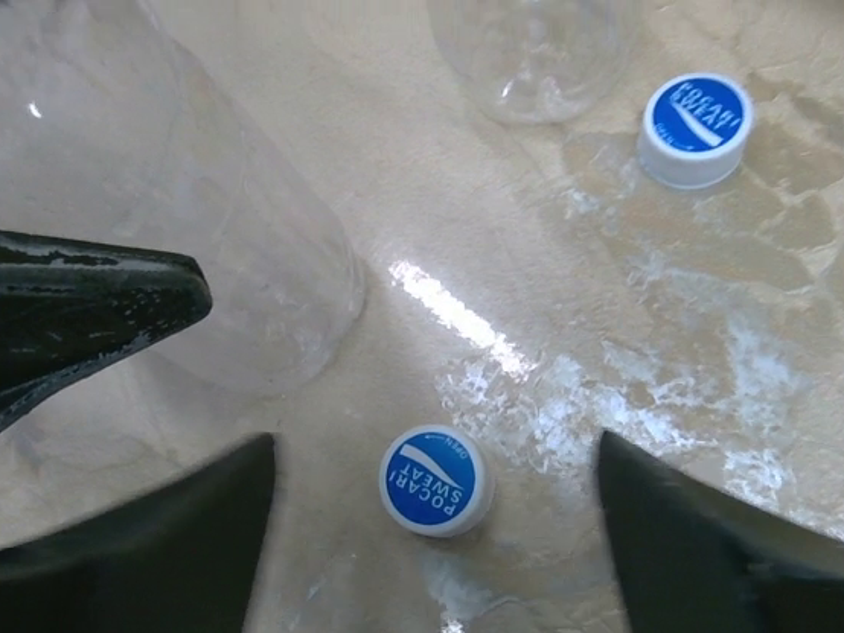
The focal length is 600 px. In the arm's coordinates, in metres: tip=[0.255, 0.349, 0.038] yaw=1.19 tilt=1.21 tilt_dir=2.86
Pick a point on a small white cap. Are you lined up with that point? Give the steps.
Small white cap: pixel (696, 122)
Spot straight below the gripper: (444, 454)
Gap right in the picture ≈ 0.074 m
Gap up in the picture ≈ 0.091 m
Picture right, in the arm's axes = (cos(yaw), sin(yaw)) = (cos(1.19), sin(1.19)) = (0.372, 0.928)
Picture up, in the arm's axes = (-sin(yaw), cos(yaw)) = (-0.928, 0.372)
Move = gap right · picture right + gap up · picture up = 0.074 · (0.372, 0.928) + 0.091 · (-0.928, 0.372) = (-0.057, 0.103) m
Target = tip + move = (0.255, 0.349) + (-0.057, 0.103) = (0.198, 0.452) m
Length of the move = √((-0.057)² + 0.103²) = 0.118 m
Lined up (within 0.02 m)? 0.118 ≥ 0.02, so no
